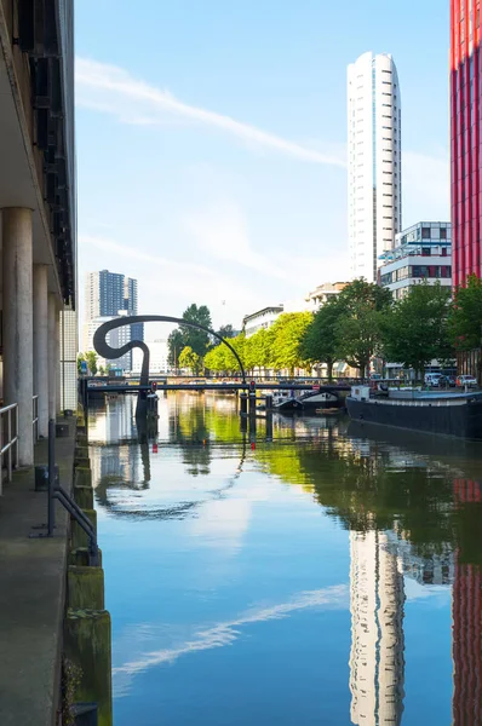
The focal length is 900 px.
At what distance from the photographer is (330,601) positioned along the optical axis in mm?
21391

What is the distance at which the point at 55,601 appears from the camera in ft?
32.9

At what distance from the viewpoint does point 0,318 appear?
40.8 m

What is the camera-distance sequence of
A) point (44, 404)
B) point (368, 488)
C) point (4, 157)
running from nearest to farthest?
point (4, 157) < point (44, 404) < point (368, 488)

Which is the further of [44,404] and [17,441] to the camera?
[44,404]

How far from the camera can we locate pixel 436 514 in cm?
3375

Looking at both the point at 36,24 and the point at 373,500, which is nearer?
the point at 36,24

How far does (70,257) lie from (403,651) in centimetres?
2879

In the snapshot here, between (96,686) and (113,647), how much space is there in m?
6.42

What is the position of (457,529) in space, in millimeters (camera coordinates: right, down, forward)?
(7375, 5681, 30734)

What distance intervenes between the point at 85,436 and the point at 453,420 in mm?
32790

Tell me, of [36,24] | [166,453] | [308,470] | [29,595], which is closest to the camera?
[29,595]

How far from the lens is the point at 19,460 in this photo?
73.6 feet

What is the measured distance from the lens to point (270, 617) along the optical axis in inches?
789

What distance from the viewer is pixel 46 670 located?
25.4ft

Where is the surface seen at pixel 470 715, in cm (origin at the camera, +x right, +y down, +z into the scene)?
(379, 584, 1489)

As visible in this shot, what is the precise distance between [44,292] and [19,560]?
24437 millimetres

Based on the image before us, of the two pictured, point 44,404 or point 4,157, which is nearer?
point 4,157

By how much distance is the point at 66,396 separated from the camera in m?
66.3

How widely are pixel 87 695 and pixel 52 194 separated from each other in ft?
58.8

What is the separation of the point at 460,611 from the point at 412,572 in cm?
382

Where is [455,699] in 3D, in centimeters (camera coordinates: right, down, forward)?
(371, 583, 1556)

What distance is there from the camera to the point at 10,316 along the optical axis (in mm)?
22969
